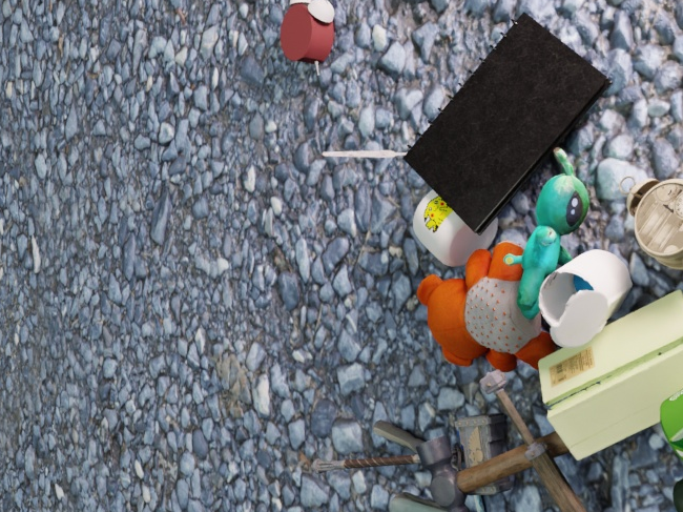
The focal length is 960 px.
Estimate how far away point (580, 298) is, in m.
0.998
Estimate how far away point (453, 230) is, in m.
1.175
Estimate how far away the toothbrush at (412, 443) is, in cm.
133.1
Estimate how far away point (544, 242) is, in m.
1.051
